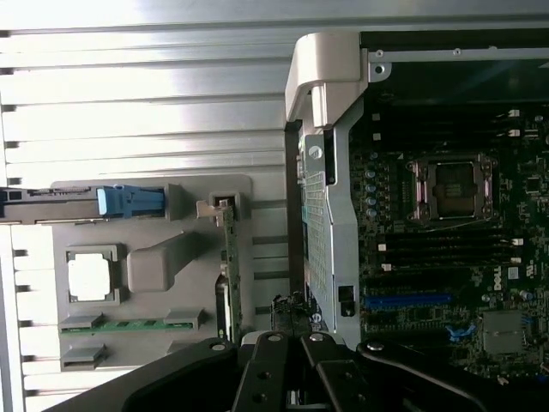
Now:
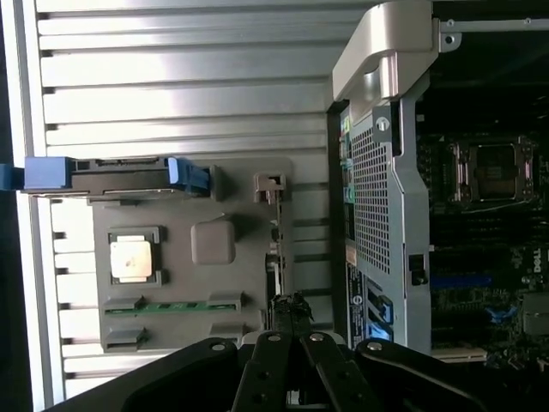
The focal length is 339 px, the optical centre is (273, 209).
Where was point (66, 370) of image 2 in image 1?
[26, 387]
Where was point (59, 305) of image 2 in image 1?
[19, 322]
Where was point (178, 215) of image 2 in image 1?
[138, 232]
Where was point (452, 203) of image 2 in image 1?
[411, 221]
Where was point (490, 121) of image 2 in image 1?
[449, 139]
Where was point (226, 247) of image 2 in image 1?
[162, 275]
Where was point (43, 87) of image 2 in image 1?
[3, 105]
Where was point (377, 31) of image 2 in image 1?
[305, 62]
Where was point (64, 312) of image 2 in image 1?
[25, 329]
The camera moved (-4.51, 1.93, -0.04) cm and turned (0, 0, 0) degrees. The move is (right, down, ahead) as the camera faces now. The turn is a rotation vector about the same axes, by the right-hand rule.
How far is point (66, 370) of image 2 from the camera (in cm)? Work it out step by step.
Match in image 1: (26, 387)
Lens distortion: small
With the camera's turn undone = (26, 387) rotated by (0, 0, 0) degrees = (26, 387)
Disparity in x = 26 - 66 = -40 px
Pixels from centre = 26 - 273 = -247 px
Depth = (focal length · move right - pixels from centre · move ahead) / disparity = (339 · (-4.51) - (-247) · (-0.04)) / (-40) = (-1528.89 - 9.88) / (-40) = -1538.77 / (-40) = 38.5 cm
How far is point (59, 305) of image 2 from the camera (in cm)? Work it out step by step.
Match in image 1: (19, 322)
Lens distortion: small
With the camera's turn undone = (19, 322) rotated by (0, 0, 0) degrees = (19, 322)
Disparity in x = 19 - 59 = -40 px
Pixels from centre = 19 - 273 = -254 px
Depth = (focal length · move right - pixels from centre · move ahead) / disparity = (339 · (-4.51) - (-254) · (-0.04)) / (-40) = (-1528.89 - 10.16) / (-40) = -1539.05 / (-40) = 38.5 cm
